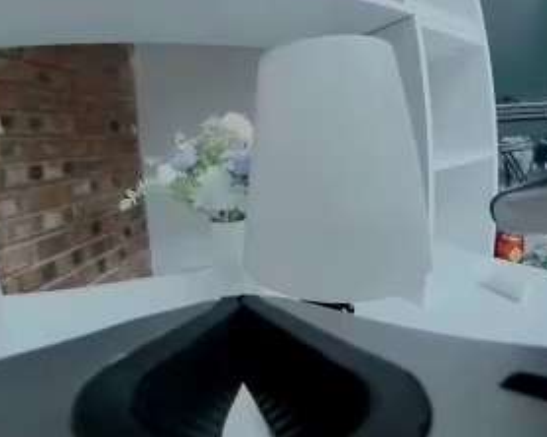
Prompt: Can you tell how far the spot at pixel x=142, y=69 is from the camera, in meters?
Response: Estimated at 0.857 m.

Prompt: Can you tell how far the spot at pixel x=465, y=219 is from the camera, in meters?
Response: Estimated at 0.682 m.

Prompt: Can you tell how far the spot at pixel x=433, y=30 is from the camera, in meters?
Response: Estimated at 0.426 m.

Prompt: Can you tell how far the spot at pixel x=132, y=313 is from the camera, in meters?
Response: Estimated at 0.489 m.

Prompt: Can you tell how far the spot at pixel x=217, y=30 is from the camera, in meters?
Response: Estimated at 0.404 m.

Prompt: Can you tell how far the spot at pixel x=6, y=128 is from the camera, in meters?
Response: Estimated at 0.444 m.

